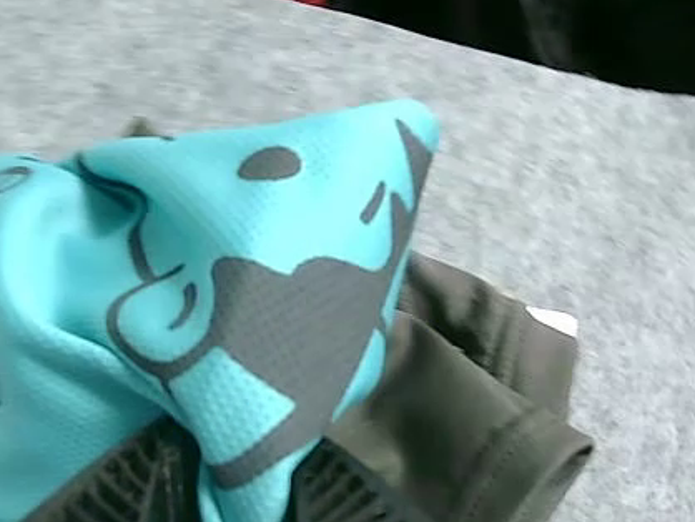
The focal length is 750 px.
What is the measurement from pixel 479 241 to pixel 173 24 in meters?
0.173

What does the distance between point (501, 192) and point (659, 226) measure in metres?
0.064

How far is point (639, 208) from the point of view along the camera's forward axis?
1.056 ft

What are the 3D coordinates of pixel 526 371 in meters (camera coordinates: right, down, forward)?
(0.059, 0.037, 0.254)

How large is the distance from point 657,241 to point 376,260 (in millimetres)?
220

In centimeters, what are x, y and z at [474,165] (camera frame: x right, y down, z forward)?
(5.4, -4.0, 32.6)

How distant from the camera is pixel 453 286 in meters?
0.261

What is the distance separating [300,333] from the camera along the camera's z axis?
11.9cm

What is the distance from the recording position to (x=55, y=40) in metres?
0.339

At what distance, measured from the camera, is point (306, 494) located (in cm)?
10.5

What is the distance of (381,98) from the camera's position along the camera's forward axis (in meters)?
0.338

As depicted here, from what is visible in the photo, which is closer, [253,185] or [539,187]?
[253,185]

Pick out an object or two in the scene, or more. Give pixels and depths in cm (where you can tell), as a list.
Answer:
- dark garment (473,411)
- teal shirt (25,326): 12.7 cm

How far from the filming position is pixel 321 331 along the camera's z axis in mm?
121

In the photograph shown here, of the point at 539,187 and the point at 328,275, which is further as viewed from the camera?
the point at 539,187

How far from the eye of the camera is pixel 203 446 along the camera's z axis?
0.365ft

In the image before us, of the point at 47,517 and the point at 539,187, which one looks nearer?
the point at 47,517
